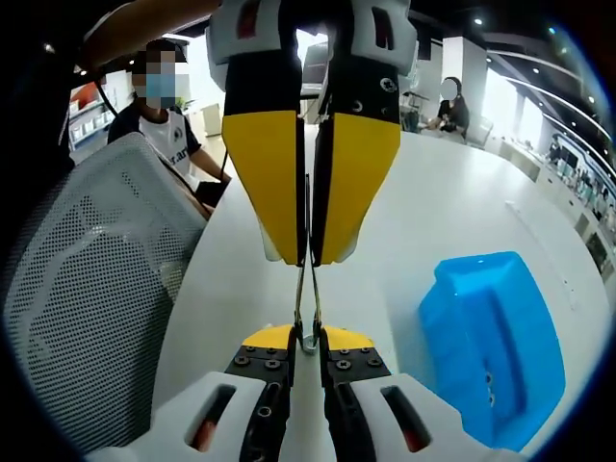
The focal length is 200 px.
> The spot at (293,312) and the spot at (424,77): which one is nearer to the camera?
The spot at (293,312).
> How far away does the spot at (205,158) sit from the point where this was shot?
Maybe 0.703 meters.
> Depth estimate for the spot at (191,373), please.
About 0.107 meters.
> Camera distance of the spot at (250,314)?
0.151 meters from the camera.
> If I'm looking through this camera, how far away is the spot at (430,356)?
I'd say 0.117 meters.
